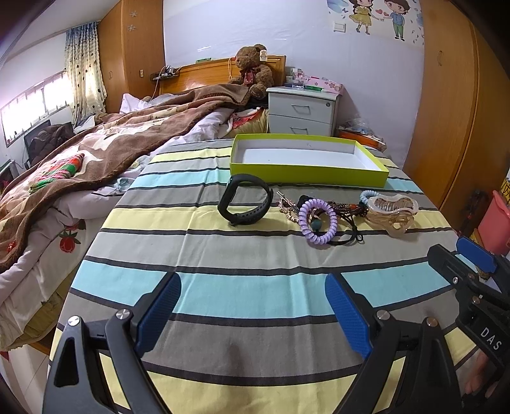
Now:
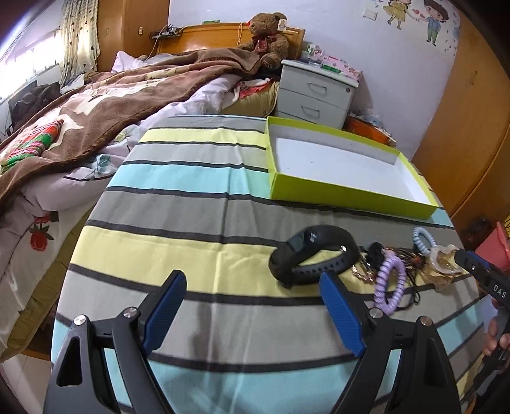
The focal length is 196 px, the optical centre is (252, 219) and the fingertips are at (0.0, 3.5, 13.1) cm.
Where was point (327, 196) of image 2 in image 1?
[274, 176]
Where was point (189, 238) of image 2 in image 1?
[177, 206]
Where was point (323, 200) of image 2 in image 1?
[272, 179]
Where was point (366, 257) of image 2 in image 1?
[298, 207]
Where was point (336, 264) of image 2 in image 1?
[261, 207]
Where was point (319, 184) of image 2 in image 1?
[268, 166]
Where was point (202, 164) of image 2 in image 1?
[191, 170]
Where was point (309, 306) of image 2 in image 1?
[249, 236]
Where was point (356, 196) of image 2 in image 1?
[298, 170]
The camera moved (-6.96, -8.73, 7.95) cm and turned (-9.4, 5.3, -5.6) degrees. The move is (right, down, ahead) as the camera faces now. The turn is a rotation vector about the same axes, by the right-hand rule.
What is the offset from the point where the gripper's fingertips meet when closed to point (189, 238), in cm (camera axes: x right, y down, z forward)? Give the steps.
Match in image 1: (177, 206)
Lens distortion: small
Corrected for the turn = (177, 206) rotated by (9.4, -5.3, 5.6) degrees = (156, 163)
Parallax in y = 163 - 238 = -75 px
Pixels from centre = 163 - 219 = -56 px
Depth = (focal length × move down - pixels from centre × move ahead) / parallax = (196 × (-8.73) - (-56) × 7.95) / (-75) = (-1711.08 - (-445.2)) / (-75) = -1265.88 / (-75) = 16.9 cm
Right of the camera ≈ -5.6 cm
Down from the camera ≈ 1.7 cm
From the fingertips = (right, down, depth) - fingertips = (-5.6, 1.7, 16.9) - (0.0, 3.5, 13.1) = (-5.6, -1.8, 3.8) cm
If I closed now, would that point be between the fingertips? no
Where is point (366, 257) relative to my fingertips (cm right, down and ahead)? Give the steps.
Match in image 1: (298, 207)
Lens distortion: too large to triangulate
Depth by eye ≈ 16.3 cm
Right of the camera ≈ 10.9 cm
Down from the camera ≈ 3.7 cm
From the fingertips = (right, down, depth) - fingertips = (10.9, 3.7, 16.3) - (0.0, 3.5, 13.1) = (10.9, 0.2, 3.2) cm
If I closed now, would that point be between the fingertips? no
